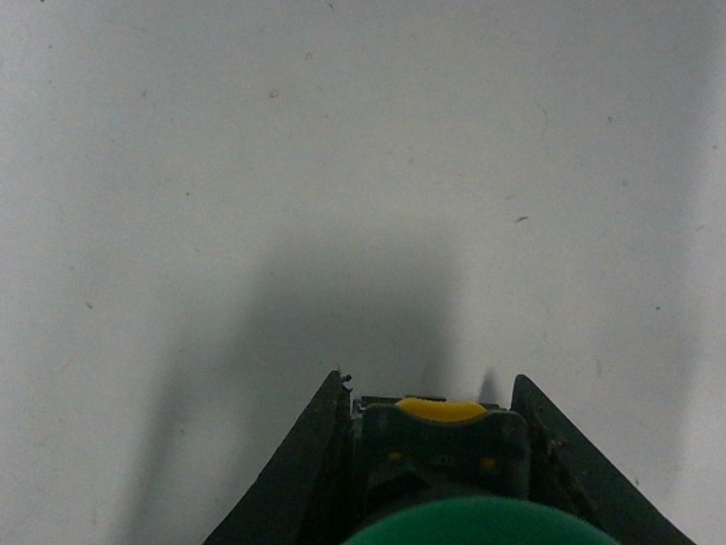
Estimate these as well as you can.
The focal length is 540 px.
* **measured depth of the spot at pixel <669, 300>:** 4.5 in
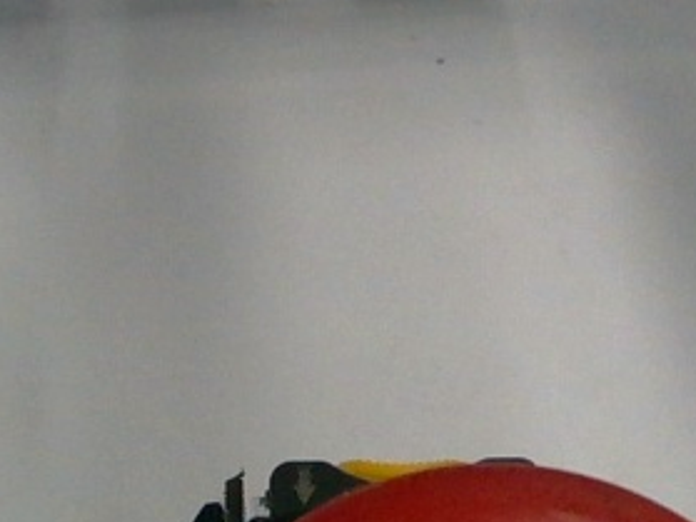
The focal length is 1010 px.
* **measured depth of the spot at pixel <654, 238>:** 14.4 in
